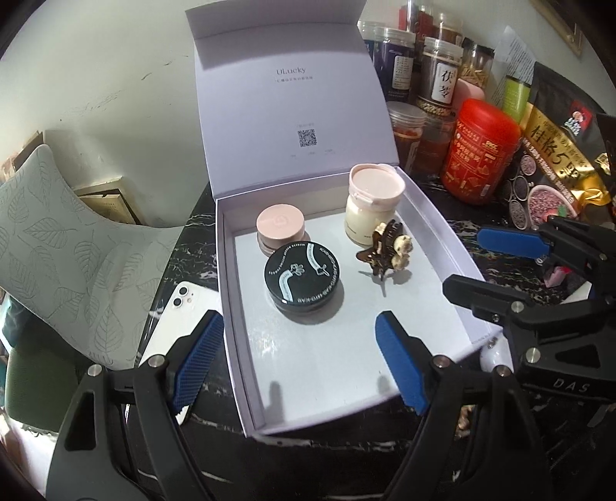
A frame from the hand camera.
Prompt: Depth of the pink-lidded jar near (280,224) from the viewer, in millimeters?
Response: 243

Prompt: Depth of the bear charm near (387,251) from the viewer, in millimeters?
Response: 210

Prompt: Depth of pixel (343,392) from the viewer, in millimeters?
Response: 172

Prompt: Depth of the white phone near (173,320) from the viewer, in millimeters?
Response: 210

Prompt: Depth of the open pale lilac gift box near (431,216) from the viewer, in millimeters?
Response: 230

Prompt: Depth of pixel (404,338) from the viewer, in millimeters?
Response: 87

